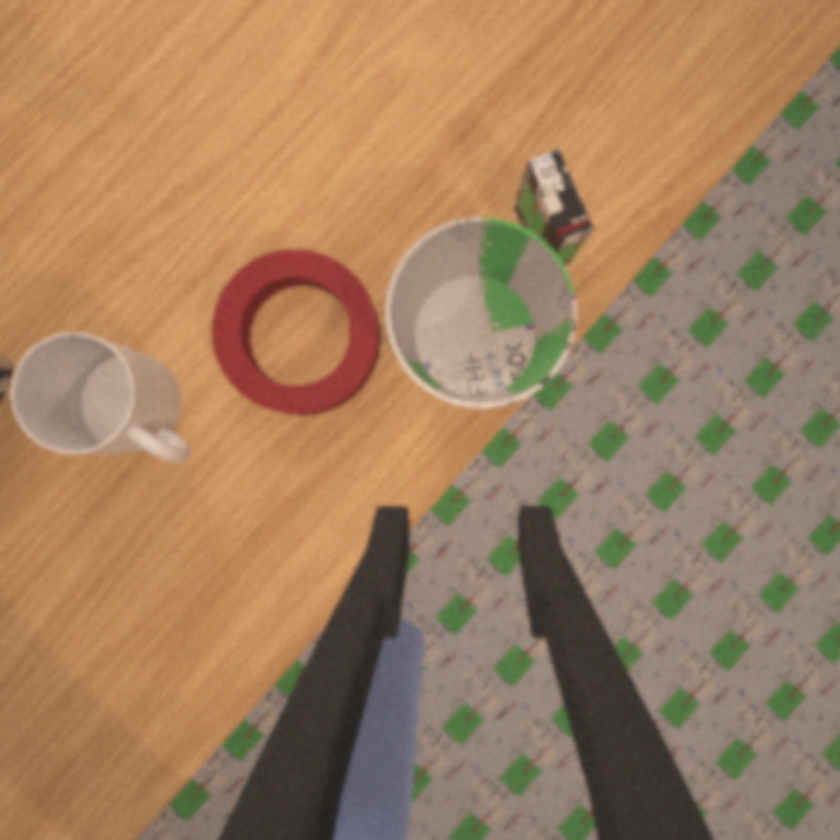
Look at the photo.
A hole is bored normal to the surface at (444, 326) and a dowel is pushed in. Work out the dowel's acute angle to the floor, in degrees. Around 90°
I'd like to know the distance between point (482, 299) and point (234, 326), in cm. Around 17.7 centimetres
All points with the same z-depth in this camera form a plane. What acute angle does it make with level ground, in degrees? Around 4°
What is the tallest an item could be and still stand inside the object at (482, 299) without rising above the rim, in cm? Around 7.2 centimetres
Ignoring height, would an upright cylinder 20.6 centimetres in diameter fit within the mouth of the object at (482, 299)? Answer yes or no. No
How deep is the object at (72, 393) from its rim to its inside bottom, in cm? Around 6.7 centimetres
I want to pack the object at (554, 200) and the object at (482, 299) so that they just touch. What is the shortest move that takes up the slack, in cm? Around 0.9 centimetres
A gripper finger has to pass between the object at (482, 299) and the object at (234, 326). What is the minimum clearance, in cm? Around 1.7 centimetres
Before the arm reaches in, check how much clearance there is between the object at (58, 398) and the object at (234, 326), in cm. Around 3.8 centimetres
